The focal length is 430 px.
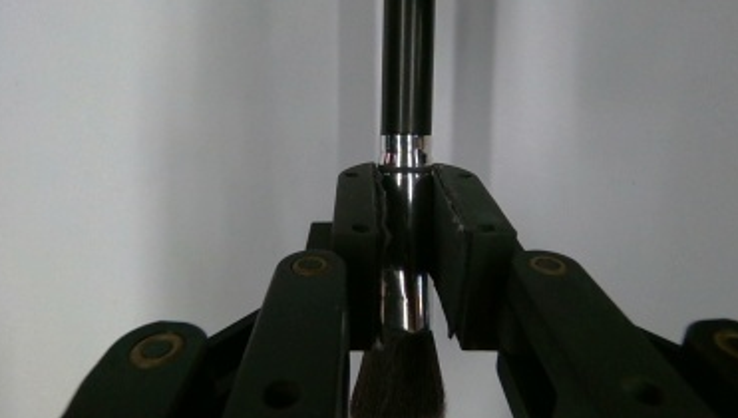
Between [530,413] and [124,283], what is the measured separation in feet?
0.480

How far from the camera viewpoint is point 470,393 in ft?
0.494

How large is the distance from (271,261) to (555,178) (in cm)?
10.2

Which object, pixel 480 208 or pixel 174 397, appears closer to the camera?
pixel 174 397

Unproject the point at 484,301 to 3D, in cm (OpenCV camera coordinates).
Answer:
(2.1, 1.7, 7.7)

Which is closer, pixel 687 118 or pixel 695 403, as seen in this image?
pixel 695 403

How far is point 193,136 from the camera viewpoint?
0.152 meters

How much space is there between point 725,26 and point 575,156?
0.207 feet

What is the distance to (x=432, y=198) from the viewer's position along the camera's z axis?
0.304 feet

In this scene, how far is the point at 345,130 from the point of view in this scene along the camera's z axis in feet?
0.487

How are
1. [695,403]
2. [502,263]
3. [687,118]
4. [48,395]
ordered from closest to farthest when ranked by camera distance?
[695,403] < [502,263] < [687,118] < [48,395]

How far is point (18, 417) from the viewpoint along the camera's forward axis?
0.537ft

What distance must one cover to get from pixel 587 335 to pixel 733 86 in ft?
0.441

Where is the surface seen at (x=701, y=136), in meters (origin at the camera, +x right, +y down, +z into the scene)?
(0.110, -0.024, 0.140)

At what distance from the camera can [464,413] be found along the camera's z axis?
0.496ft

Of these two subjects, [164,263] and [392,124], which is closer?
[392,124]

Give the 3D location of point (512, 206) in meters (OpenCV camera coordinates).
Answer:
(0.049, -0.001, 0.146)

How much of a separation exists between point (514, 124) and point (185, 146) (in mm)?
114

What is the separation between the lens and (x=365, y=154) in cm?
14.8

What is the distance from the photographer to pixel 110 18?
0.499 feet

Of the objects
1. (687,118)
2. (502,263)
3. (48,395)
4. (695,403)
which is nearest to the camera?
(695,403)

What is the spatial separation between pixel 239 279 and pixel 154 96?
0.072 m

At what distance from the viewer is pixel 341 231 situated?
0.253ft
